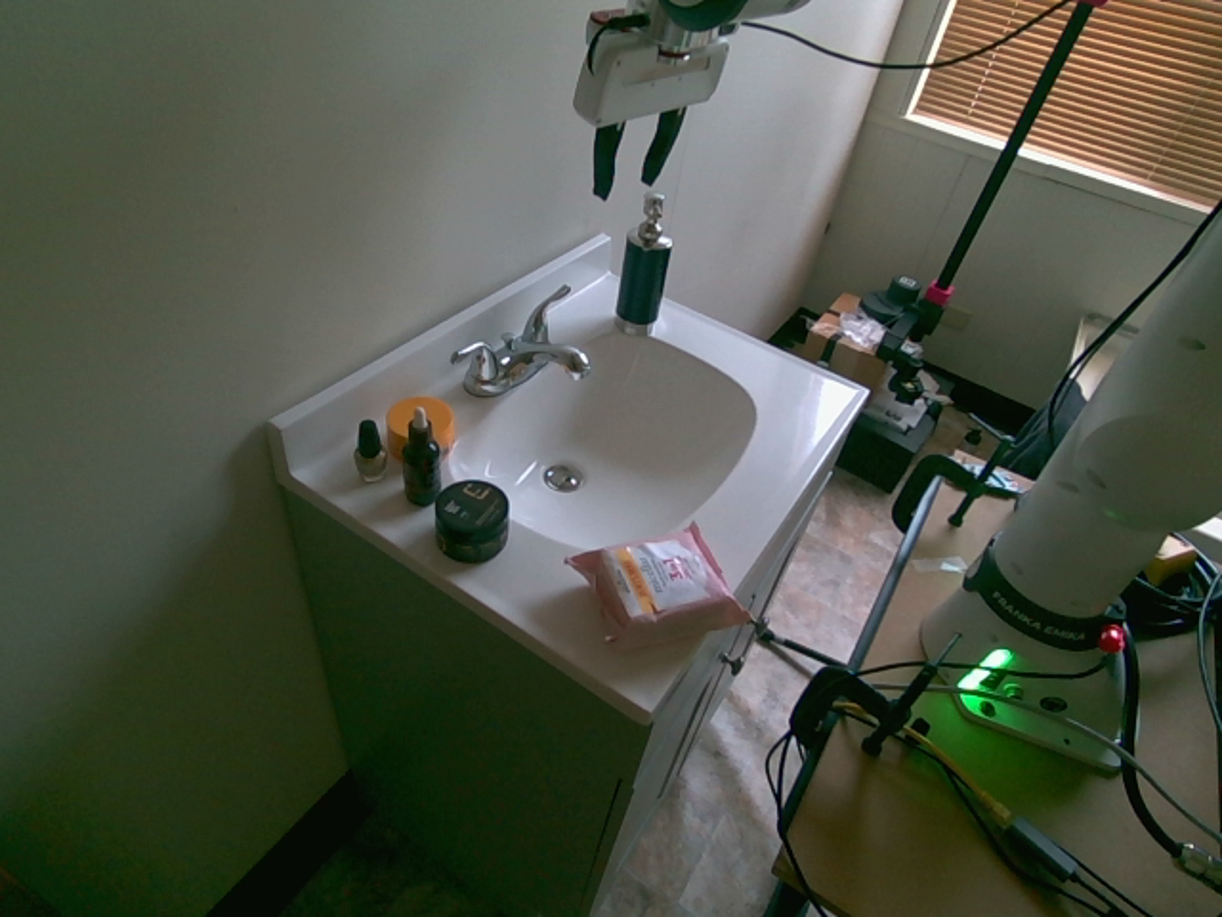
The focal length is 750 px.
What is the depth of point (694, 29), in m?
0.633
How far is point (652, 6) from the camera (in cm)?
72.2
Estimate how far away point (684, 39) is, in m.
0.741
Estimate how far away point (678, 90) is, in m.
0.823
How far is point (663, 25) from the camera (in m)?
0.730
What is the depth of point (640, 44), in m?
0.739
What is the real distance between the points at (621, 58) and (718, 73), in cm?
17.1
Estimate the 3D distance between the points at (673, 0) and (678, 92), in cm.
21.4
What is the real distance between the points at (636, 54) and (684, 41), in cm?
4.9
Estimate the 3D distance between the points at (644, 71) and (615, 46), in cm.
5.4
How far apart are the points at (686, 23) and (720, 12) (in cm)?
3.3
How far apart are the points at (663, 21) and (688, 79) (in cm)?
10.1
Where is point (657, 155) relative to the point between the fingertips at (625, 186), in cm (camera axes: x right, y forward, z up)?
3.9, -0.2, 3.5
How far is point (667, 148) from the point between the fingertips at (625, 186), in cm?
6.5
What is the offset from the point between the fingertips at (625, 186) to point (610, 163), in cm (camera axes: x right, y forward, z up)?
-1.8, -6.6, 0.1
